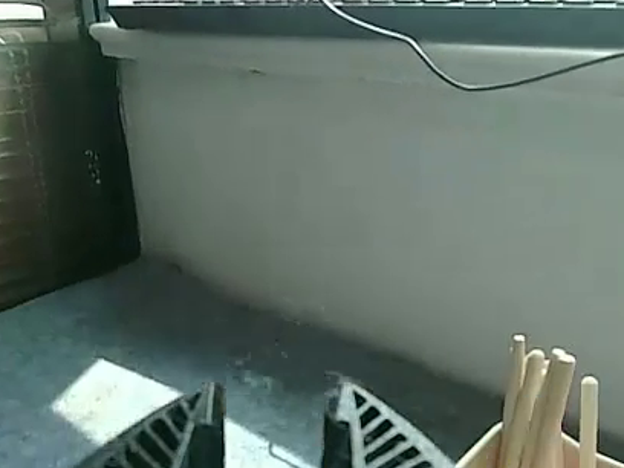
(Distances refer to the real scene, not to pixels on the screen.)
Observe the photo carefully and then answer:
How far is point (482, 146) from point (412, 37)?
0.288ft

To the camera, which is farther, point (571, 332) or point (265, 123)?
point (265, 123)

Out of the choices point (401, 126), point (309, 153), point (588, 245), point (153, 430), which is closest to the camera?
point (153, 430)

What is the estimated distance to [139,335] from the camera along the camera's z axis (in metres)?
0.643

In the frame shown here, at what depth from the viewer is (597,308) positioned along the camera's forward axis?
0.471 m

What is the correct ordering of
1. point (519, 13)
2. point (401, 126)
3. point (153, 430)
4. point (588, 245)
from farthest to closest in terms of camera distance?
point (401, 126) → point (588, 245) → point (519, 13) → point (153, 430)

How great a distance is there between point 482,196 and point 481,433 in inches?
6.71

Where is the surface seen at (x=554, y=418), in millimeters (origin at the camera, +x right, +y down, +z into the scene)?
(86, 66, 248)

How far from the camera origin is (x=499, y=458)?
259 mm

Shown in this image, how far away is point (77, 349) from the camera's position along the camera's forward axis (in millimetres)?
621

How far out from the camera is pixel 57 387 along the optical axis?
565 mm

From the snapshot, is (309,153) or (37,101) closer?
(309,153)

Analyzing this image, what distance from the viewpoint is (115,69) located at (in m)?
0.737

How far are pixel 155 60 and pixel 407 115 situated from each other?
0.252 meters

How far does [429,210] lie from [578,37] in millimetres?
166

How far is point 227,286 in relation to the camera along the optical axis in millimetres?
728

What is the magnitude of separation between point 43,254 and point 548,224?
522 mm

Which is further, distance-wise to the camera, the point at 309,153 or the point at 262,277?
the point at 262,277

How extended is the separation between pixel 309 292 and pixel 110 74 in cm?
32.1

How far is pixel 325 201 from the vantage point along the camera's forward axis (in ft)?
1.956

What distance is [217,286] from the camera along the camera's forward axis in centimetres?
73.4

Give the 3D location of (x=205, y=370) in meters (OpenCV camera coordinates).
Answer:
(-0.091, 0.118, 0.583)

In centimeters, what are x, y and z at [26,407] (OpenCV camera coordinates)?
(-23.0, 14.0, 53.9)
